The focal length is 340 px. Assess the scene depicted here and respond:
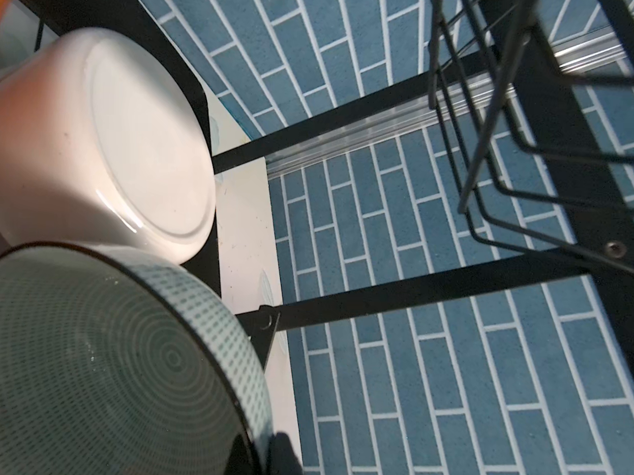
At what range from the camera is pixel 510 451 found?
454 millimetres

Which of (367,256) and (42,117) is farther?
(367,256)

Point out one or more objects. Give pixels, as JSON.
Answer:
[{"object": "mint green bowl", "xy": [110, 385]}]

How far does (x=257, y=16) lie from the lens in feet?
1.276

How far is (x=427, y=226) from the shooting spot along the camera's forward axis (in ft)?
1.816

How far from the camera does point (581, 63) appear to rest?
21.51 inches

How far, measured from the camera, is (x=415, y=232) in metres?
0.556

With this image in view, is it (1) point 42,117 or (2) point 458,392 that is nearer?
(1) point 42,117

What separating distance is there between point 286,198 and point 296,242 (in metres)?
0.083

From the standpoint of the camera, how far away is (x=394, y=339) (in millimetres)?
520

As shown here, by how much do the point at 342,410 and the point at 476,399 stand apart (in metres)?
0.172

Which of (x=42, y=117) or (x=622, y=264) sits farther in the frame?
(x=622, y=264)

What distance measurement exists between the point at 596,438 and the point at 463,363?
0.142m

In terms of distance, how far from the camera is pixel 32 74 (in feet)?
0.375

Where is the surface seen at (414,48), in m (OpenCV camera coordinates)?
(0.119, -0.227, 0.486)

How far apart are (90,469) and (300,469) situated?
0.083m

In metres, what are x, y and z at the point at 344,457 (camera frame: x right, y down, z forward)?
(0.035, 0.293, 0.493)

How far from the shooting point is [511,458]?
17.78 inches
